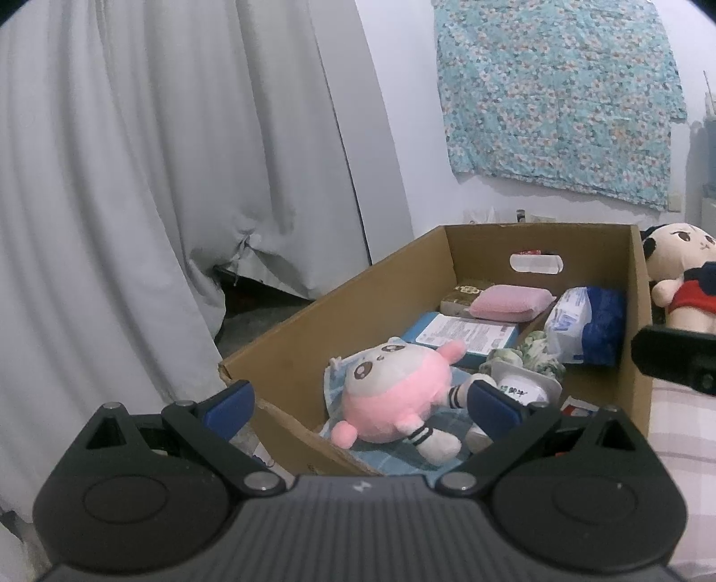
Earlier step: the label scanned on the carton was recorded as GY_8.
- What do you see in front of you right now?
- An open cardboard box holding a pink and white plush toy and various packages sits beyond my gripper, with grey curtains on the left and a patterned blue cloth on the wall behind.
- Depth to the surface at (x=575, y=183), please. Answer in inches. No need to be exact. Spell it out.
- Fifty-three inches
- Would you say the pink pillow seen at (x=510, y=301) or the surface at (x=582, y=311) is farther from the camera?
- The pink pillow seen at (x=510, y=301)
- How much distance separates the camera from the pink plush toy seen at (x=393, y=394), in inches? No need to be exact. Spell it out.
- Nine inches
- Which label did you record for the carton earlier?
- GY_8
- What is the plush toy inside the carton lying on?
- It is lying on a blue cloth.
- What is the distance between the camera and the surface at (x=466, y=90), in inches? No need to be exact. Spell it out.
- Fifty-seven inches
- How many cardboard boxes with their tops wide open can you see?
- One
